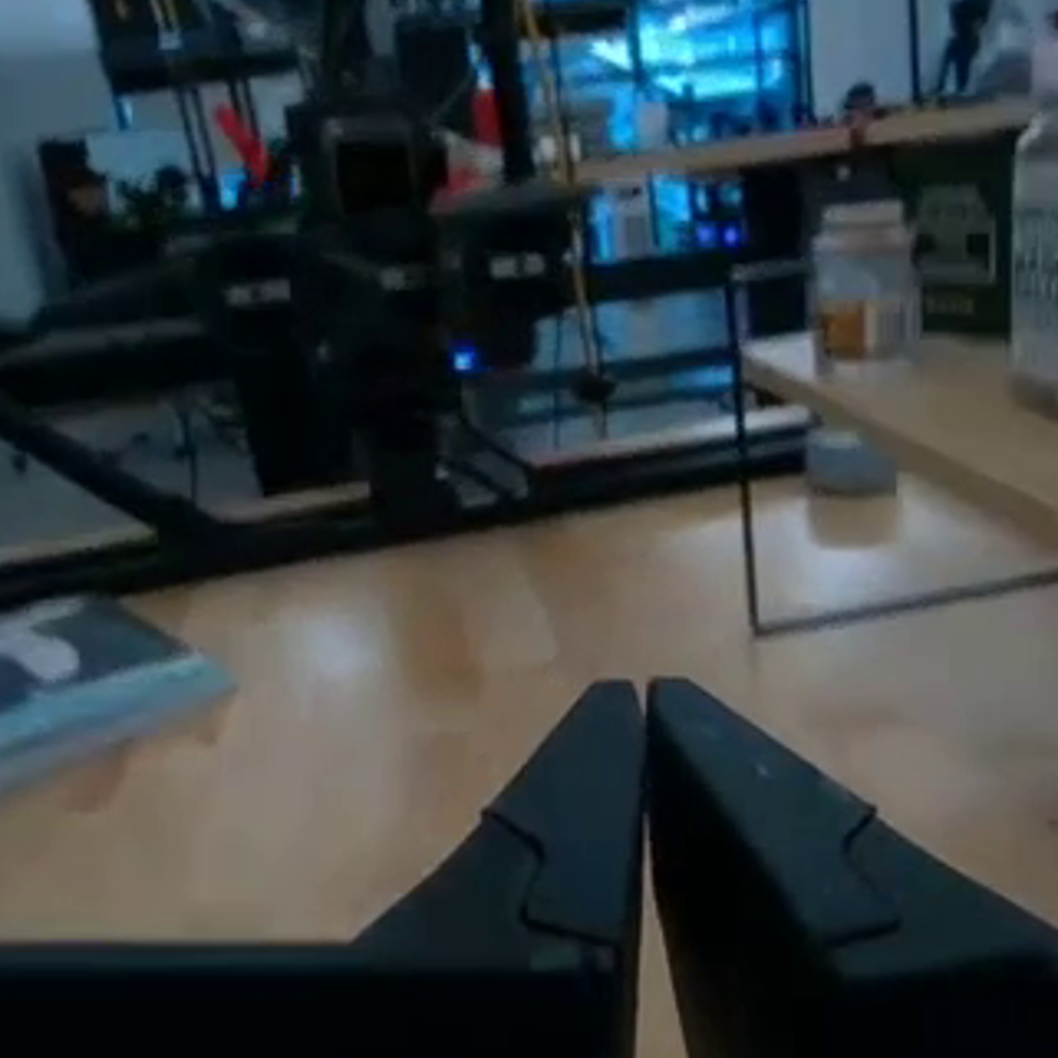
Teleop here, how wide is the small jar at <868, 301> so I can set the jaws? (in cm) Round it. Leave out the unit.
4
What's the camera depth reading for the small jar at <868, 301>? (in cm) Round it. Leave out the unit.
40
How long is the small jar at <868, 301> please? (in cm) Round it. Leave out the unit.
6
